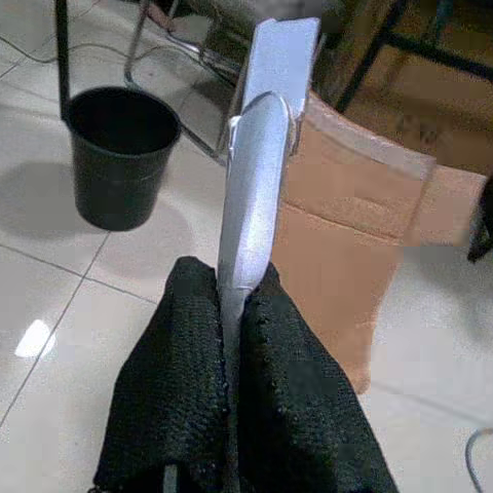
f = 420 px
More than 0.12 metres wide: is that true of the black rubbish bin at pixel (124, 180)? Yes
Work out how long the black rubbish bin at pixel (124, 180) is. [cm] Around 31.8 centimetres
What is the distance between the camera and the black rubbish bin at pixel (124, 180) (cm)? Around 86.8 centimetres
